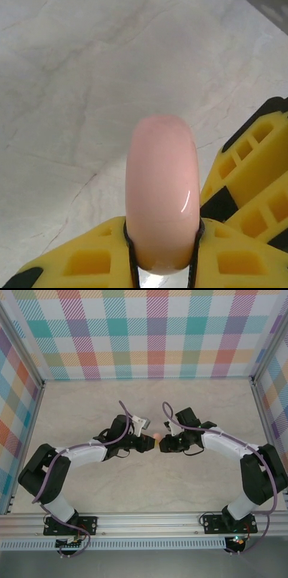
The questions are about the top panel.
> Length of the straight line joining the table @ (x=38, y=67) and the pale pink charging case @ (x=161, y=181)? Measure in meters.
Approximately 0.168 m.
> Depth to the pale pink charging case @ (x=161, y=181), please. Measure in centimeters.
About 6.8 cm.
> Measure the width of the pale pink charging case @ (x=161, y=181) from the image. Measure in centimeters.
1.9 cm or so.
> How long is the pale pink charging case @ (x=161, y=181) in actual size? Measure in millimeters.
Roughly 43 mm at its longest.
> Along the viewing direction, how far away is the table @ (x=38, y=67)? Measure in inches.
Estimated at 7.8 in.
